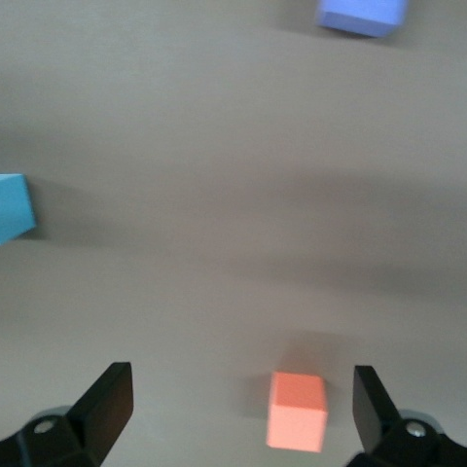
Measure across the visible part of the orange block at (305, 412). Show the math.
Physical size ≈ 6.7 cm
Opposite edges: (269, 409), (327, 415)
Size in the image = √((327 − 269)² + (415 − 409)²) = 58 px
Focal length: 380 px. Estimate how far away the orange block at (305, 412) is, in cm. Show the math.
Distance = focal length × physical size / size in the image = 380 × 6.7 / 58 = 43.9 cm
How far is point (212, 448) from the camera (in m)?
0.52
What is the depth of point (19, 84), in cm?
36.9
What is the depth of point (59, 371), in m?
0.48
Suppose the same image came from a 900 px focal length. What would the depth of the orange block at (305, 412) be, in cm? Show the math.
Distance = focal length × physical size / size in the image = 900 × 6.7 / 58 = 104.0 cm
